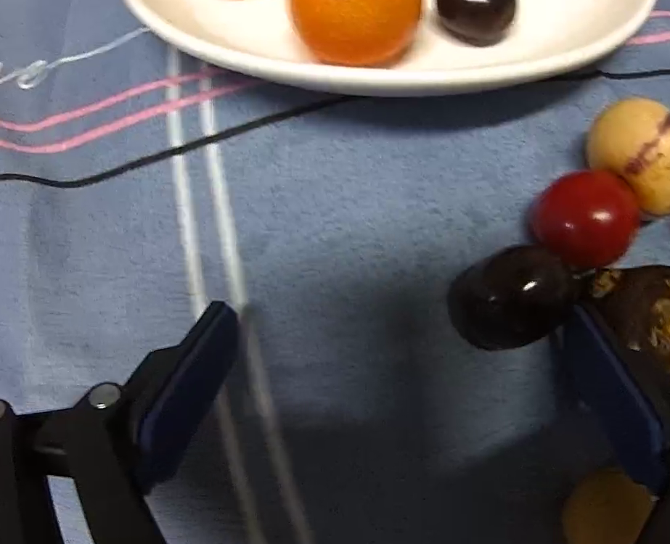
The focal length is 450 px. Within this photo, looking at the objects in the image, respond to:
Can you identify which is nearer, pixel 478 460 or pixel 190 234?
pixel 478 460

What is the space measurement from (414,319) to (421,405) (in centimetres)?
2.5

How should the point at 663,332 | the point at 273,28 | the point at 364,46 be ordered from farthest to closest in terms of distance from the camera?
the point at 273,28, the point at 364,46, the point at 663,332

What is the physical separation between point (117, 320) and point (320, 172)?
8.4 centimetres

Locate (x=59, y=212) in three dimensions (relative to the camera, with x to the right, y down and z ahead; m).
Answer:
(-0.105, -0.017, 0.144)

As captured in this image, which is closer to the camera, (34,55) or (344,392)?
(344,392)

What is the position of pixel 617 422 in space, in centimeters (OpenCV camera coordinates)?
(5.6, 3.5, 7.6)

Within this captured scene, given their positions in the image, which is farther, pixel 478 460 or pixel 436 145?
pixel 436 145

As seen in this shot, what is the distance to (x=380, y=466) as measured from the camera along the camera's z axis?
0.117m

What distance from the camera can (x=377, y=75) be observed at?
10.9cm

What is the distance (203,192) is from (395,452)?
0.333ft

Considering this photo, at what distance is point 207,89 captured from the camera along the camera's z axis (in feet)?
0.506

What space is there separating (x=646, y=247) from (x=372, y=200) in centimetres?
9.6

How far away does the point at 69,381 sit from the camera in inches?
4.92

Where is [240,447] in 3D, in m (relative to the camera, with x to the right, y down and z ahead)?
(-0.028, 0.052, 0.122)

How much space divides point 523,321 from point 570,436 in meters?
0.045

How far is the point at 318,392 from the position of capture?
0.412ft

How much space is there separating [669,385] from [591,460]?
2.08 inches

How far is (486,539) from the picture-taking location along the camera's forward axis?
0.350 ft

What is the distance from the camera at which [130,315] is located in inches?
5.28

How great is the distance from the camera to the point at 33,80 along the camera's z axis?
16.6cm

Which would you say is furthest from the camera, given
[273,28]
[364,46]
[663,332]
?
[273,28]

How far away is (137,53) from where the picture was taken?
0.165 meters
